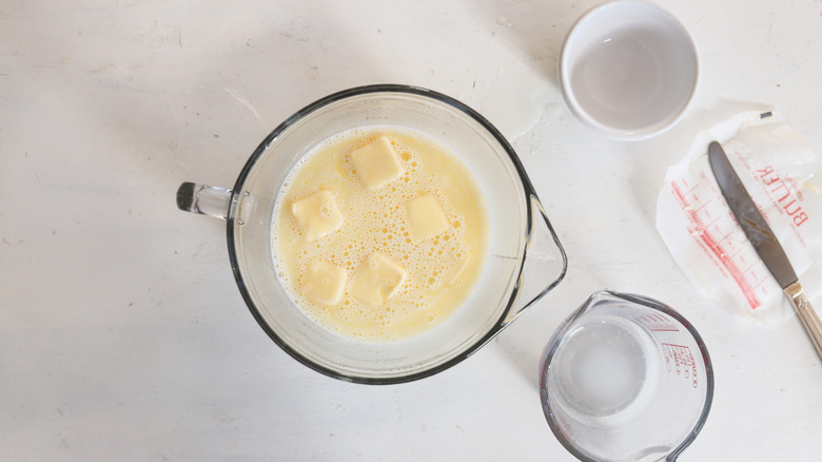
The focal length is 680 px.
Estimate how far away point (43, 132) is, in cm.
52.3
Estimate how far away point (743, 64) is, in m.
0.523
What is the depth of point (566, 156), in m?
0.518
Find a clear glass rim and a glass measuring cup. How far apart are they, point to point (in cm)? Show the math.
Clear glass rim: at (318, 106), depth ≈ 44.9 cm
Glass measuring cup: at (506, 252), depth ≈ 49.9 cm
Offset in the image plane ≈ 16.4 cm
Depth offset = 49.9 - 44.9 = 5.0 cm
Straight-line distance = sqrt(offset in the image plane^2 + depth offset^2) = sqrt(16.4^2 + 5.0^2) = 17.1 cm
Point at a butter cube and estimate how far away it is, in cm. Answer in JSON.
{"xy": [377, 280], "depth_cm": 48.9}
